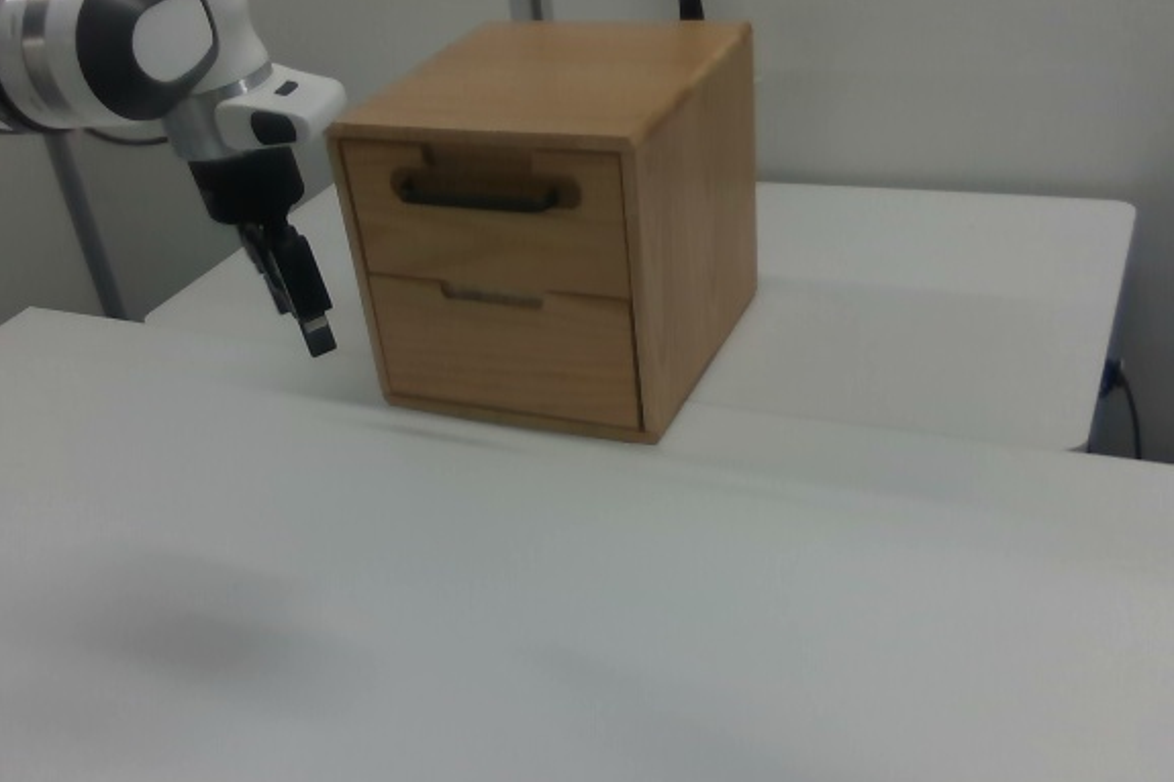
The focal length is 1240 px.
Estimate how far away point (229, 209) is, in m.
0.907
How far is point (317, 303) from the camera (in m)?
0.924
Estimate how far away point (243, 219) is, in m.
0.911
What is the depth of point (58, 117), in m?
0.789
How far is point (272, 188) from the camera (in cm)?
90.6
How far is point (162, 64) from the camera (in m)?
0.772
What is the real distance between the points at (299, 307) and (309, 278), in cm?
2.3
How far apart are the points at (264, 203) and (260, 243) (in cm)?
4.3
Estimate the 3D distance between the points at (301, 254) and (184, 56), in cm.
16.8
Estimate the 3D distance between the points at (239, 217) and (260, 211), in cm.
1.6
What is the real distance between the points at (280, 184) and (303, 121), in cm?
7.5
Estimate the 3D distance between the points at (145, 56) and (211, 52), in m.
0.056
